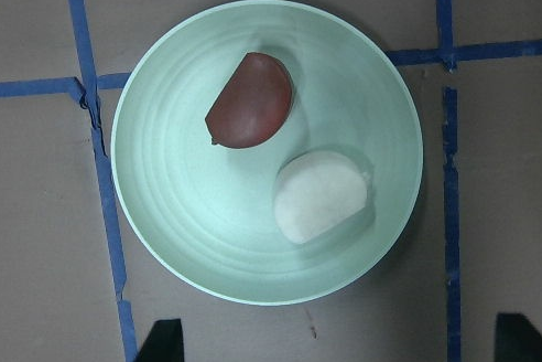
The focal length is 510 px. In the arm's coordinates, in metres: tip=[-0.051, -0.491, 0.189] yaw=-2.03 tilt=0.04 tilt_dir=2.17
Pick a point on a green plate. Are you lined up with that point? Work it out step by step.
Green plate: pixel (196, 198)
Going straight down, the gripper lands at: (323, 202)
Gap right in the image ≈ -0.087 m
Gap up in the image ≈ -0.005 m
Image right, in the arm's axes = (cos(yaw), sin(yaw)) = (cos(-2.03), sin(-2.03)) = (-0.443, -0.896)
Image up, in the arm's axes = (-sin(yaw), cos(yaw)) = (0.896, -0.443)
Move = gap right * image right + gap up * image up = -0.087 * (-0.443, -0.896) + (-0.005) * (0.896, -0.443) = (0.034, 0.080) m
New position = tip + move = (-0.051, -0.491) + (0.034, 0.080) = (-0.017, -0.411) m
Length of the move = sqrt(0.034^2 + 0.080^2) = 0.087 m
Lined up (within 0.02 m)? 0.087 >= 0.02, so no
